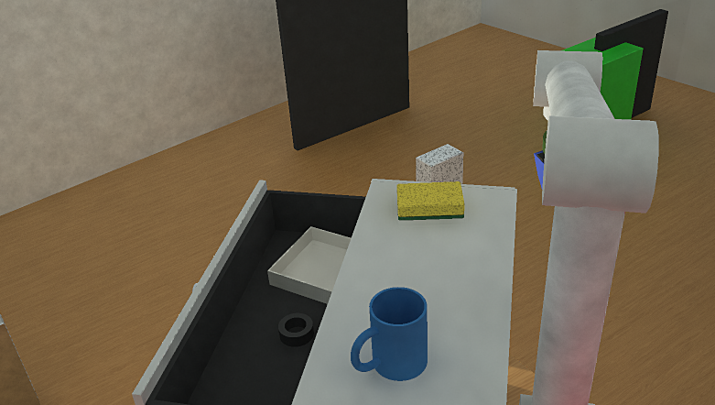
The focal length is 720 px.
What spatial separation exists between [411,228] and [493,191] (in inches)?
6.49

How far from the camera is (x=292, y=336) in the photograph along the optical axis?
102.7 cm

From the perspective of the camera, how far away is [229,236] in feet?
3.62

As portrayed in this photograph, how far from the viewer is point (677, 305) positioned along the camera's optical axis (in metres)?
2.71

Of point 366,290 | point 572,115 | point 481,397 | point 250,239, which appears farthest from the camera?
point 250,239

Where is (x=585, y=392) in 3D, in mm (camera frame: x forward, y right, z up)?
(965, 305, -254)

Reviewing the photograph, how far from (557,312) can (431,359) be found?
0.546ft

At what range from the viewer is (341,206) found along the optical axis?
122.0cm

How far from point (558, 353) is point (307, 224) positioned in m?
0.51

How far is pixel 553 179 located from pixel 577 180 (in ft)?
0.08

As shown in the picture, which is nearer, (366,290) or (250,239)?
(366,290)

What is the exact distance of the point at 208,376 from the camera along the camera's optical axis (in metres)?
1.00

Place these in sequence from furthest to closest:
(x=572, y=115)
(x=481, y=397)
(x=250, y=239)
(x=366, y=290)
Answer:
(x=250, y=239), (x=366, y=290), (x=572, y=115), (x=481, y=397)

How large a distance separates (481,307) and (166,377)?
408 mm

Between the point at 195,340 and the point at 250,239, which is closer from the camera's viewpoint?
the point at 195,340

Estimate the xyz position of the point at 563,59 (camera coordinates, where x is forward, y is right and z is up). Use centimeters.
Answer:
(122.3, 35.0, 24.3)

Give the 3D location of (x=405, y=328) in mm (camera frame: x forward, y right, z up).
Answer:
(785, 52, -138)

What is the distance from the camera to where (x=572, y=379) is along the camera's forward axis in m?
0.94

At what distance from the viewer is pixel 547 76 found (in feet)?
3.97

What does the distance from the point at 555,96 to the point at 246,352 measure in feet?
1.89

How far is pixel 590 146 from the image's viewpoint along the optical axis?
0.73m

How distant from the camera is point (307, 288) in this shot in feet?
3.65
